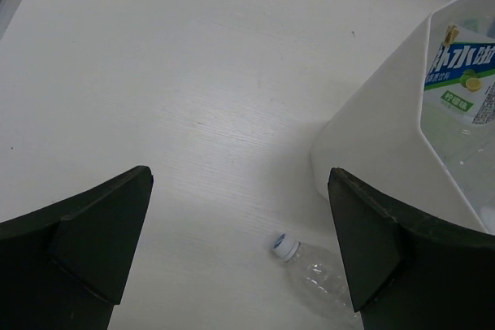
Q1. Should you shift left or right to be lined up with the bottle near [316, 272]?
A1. right

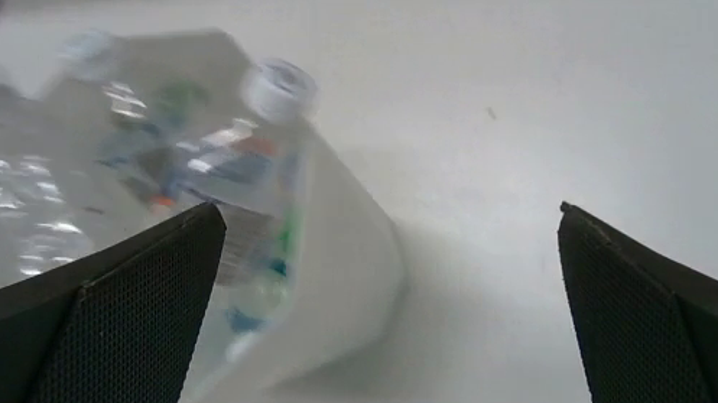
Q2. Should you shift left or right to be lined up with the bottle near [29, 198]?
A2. left

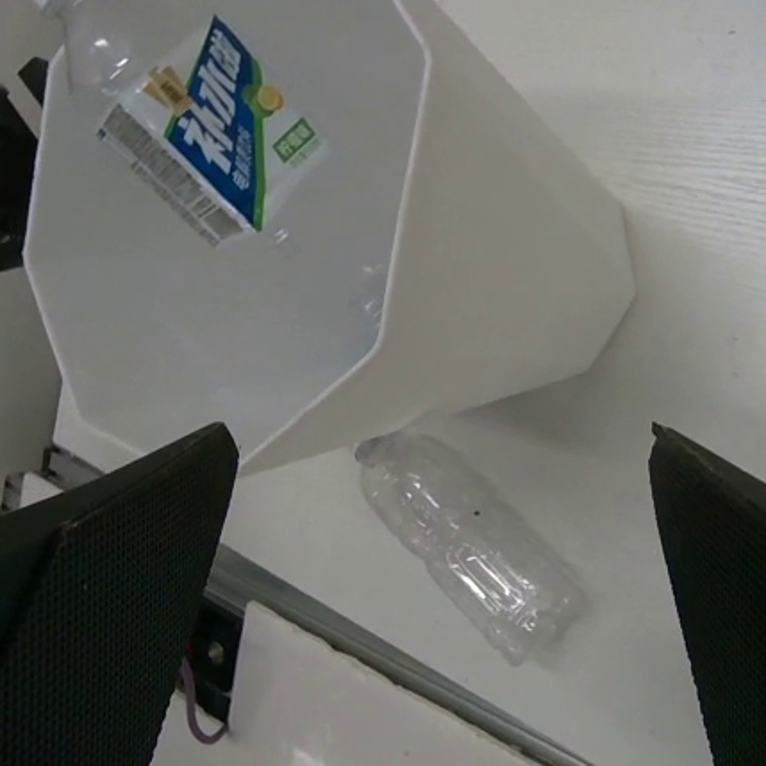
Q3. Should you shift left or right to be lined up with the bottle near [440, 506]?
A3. left

